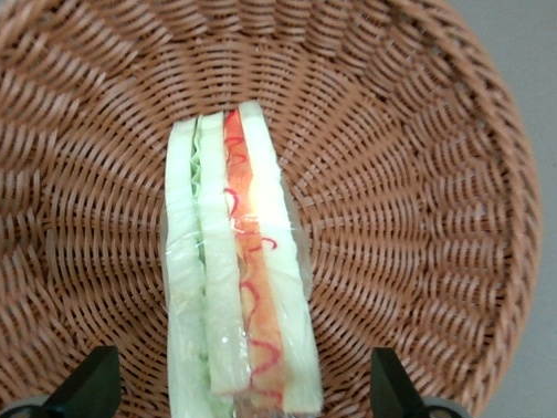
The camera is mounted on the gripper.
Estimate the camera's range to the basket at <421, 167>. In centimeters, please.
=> 24.7 centimeters
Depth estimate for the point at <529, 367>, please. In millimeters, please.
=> 277 millimeters
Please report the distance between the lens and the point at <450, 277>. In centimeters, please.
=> 23.7 centimeters
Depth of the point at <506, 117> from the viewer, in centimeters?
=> 20.5 centimeters
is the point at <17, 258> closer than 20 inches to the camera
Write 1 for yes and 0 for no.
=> 1
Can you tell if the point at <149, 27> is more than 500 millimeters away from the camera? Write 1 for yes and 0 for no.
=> 0
